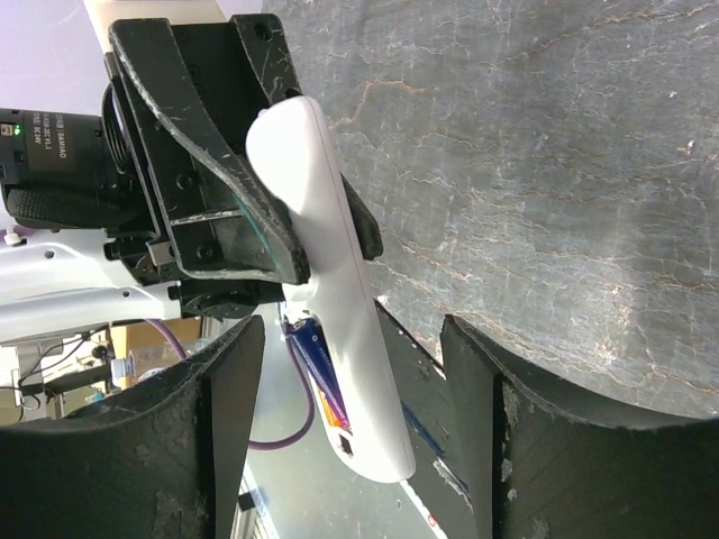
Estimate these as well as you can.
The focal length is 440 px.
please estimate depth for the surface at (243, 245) approximately 16.2 centimetres
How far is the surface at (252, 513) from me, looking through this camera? approximately 74.1 centimetres
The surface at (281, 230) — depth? approximately 13.3 centimetres
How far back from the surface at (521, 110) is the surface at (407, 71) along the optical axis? approximately 8.0 centimetres
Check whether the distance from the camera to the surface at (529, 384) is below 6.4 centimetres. no
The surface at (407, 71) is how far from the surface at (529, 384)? approximately 31.4 centimetres
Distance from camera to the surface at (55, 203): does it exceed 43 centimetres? no
